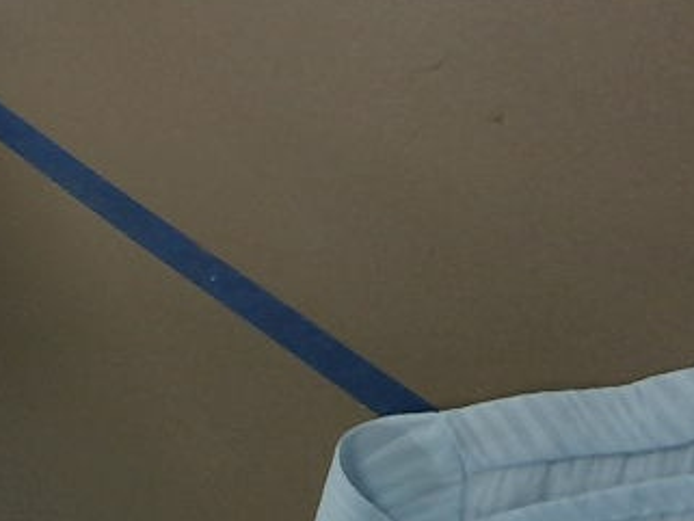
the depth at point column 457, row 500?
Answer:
approx. 9.7 inches
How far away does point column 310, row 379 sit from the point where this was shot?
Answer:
approx. 10.3 inches
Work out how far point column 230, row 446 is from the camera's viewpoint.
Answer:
approx. 10.6 inches
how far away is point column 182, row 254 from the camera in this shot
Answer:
approx. 10.9 inches
